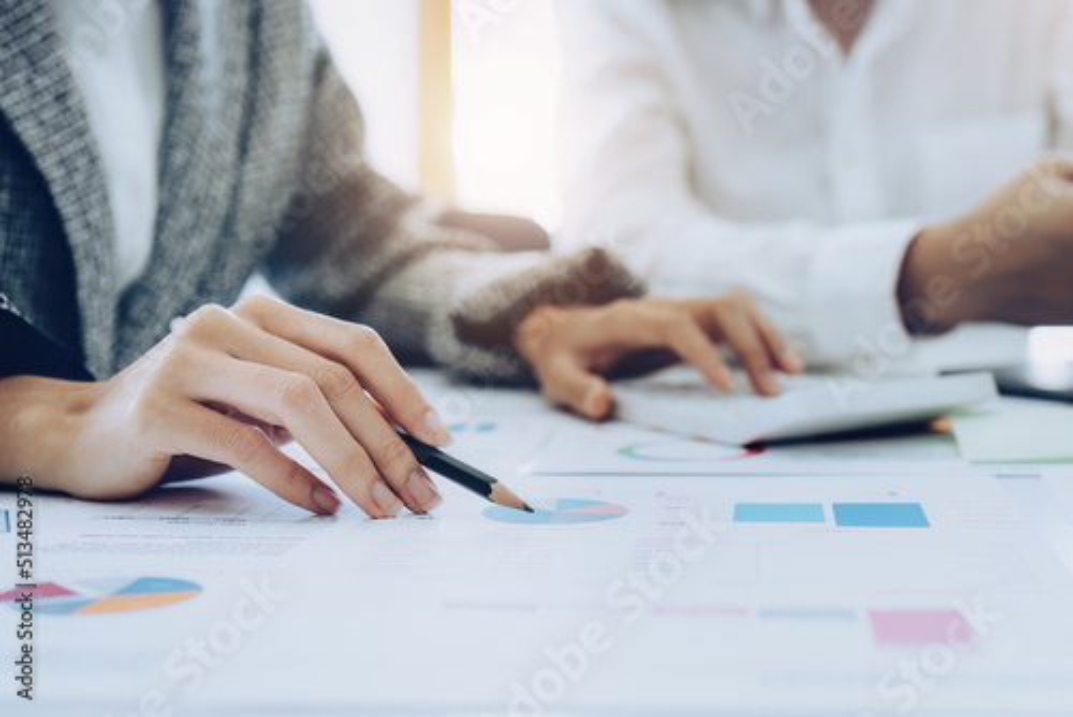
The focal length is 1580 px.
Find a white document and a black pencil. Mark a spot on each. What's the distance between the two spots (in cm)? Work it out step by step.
White document: at (792, 406), depth ≈ 82.1 cm
Black pencil: at (464, 473), depth ≈ 70.7 cm
Offset across the image ≈ 16.8 cm
Depth offset = 82.1 - 70.7 = 11.4 cm
Distance = √(offset across the image² + depth offset²) = √(16.8² + 11.4²) = 20.3 cm
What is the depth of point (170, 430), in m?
0.713
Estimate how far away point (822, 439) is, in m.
0.858
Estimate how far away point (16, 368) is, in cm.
79.2
